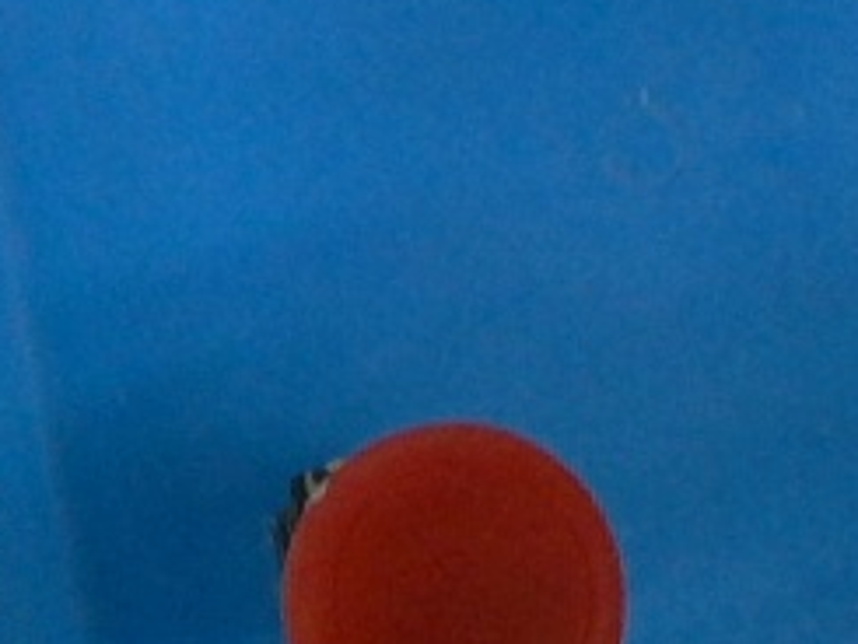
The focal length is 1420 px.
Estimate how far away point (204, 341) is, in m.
0.235
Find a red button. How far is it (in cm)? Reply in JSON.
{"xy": [450, 572], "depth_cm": 15.7}
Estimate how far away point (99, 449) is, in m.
0.226
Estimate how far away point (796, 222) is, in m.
0.259
